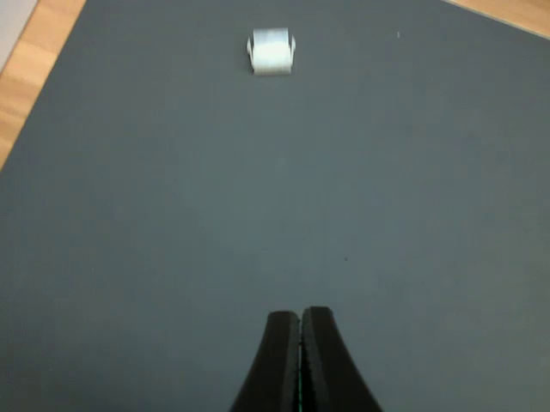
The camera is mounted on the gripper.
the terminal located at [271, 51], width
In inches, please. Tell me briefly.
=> Best guess: 1.2 inches.
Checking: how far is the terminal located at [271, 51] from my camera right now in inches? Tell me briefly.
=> About 13.2 inches from the camera.
